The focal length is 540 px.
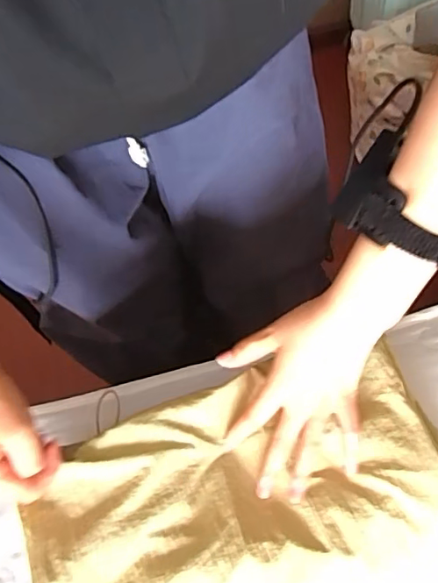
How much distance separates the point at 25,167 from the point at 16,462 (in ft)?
0.758

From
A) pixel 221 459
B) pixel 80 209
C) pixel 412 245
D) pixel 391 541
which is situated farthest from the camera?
pixel 80 209

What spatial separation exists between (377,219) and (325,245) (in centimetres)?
33.1

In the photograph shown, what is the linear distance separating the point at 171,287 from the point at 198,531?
33.9 cm

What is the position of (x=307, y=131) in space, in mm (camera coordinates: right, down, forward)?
(94, -166, 567)

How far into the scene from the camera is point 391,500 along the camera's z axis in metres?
0.393

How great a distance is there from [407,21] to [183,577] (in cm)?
111.0

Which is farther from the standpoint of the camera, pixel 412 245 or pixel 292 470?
pixel 292 470

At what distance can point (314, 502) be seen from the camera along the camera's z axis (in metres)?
0.406

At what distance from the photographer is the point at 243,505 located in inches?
16.31

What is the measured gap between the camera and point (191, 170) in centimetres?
54.4

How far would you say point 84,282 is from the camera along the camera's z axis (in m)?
0.563

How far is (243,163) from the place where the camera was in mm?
539

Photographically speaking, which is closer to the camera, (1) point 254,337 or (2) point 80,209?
(1) point 254,337

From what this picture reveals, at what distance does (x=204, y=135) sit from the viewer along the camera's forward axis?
0.517m

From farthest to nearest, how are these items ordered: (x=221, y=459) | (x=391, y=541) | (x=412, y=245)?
(x=221, y=459) > (x=391, y=541) > (x=412, y=245)

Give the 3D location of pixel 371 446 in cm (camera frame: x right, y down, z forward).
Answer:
(12.0, 12.2, 41.0)

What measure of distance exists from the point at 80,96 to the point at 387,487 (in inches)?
13.36

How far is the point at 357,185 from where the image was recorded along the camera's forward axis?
0.372m

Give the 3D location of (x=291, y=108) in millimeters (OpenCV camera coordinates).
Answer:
(70, -172, 517)

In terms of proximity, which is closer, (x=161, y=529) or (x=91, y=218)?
(x=161, y=529)

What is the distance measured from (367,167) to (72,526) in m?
0.336

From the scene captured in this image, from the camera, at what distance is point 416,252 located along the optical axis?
1.039 feet
